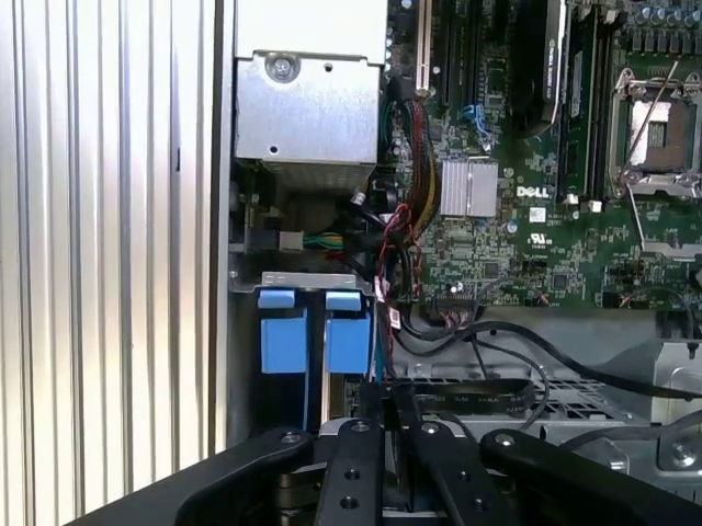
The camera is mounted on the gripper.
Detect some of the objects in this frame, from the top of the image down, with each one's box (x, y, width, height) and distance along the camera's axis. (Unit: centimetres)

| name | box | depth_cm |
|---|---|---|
| green motherboard | [420, 1, 282, 309] | 35.1 |
| colorful wire bundle | [303, 232, 40, 19] | 28.0 |
| black cable | [472, 276, 73, 45] | 34.6 |
| black cable | [399, 304, 58, 38] | 34.3 |
| black cable | [394, 331, 67, 27] | 35.2 |
| black cable | [471, 338, 80, 93] | 27.6 |
| black cable | [561, 410, 141, 40] | 24.1 |

